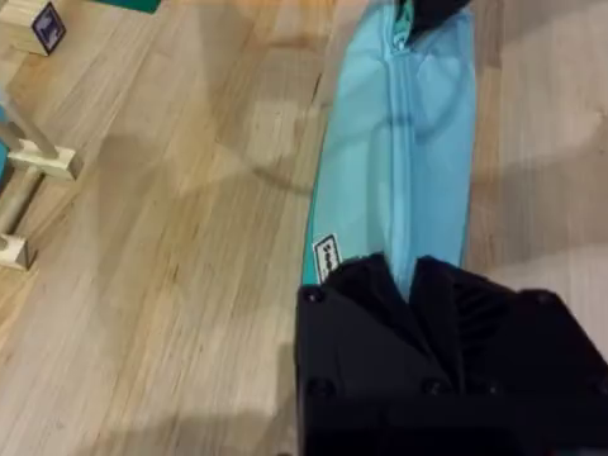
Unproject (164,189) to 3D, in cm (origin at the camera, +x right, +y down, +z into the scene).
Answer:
(-9.4, -2.6, 30.7)

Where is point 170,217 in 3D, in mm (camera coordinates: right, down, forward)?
(-87, -7, 298)

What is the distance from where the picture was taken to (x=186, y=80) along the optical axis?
1.148ft

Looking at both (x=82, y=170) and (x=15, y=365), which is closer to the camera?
(x=15, y=365)

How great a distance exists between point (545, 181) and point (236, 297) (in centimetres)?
22.1

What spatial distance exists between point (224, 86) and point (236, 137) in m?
0.048

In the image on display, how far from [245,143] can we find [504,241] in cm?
18.5

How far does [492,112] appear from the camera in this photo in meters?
0.344

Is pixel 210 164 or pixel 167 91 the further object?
pixel 167 91

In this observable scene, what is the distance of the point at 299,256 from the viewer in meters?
0.289

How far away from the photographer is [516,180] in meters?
0.319

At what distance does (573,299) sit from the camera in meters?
0.282

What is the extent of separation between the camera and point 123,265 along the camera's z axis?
283mm

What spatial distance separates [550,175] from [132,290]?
0.286 meters

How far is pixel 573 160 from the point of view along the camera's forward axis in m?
0.327

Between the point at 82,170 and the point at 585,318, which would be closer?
the point at 585,318

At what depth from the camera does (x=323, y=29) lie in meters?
0.377

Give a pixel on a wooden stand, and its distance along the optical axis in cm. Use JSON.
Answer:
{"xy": [18, 199], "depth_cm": 29.3}
